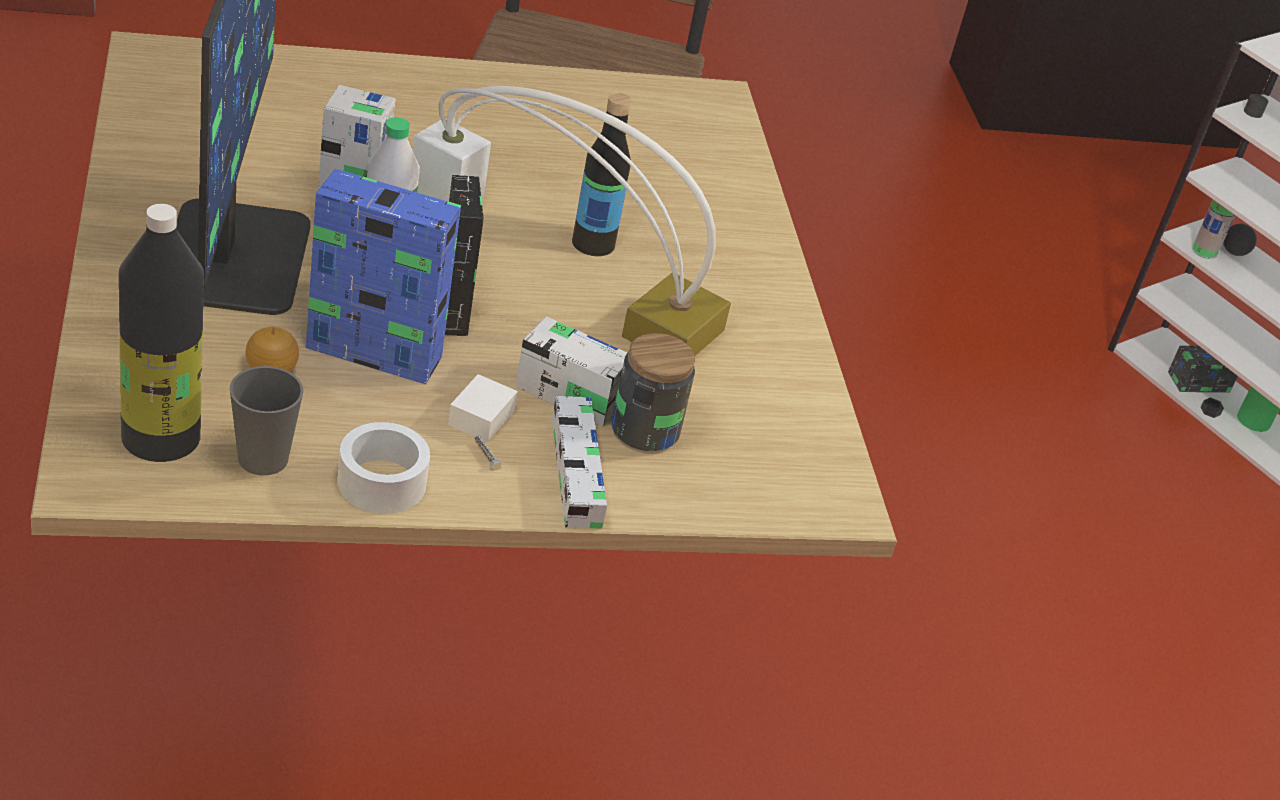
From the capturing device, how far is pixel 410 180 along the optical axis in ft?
7.712

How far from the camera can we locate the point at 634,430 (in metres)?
2.225

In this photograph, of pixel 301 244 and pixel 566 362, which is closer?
pixel 566 362

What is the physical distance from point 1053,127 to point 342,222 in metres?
2.965

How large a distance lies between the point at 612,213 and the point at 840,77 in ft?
7.976

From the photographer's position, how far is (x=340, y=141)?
238.5 centimetres

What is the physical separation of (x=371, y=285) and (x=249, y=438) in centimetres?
25.3

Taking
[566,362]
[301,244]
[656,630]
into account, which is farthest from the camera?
[656,630]

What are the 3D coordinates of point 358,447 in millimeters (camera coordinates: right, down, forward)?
(-320, 54, 2124)

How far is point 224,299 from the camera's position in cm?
232.0

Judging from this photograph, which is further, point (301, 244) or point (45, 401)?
point (45, 401)

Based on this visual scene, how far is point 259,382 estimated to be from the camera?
2.097 meters

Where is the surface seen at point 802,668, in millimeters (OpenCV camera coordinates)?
(278, 459, 3187)

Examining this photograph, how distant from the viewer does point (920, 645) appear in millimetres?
3276

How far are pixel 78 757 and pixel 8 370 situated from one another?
91.8 cm

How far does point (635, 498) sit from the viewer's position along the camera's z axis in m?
2.180

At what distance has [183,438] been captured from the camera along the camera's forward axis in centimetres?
208.9
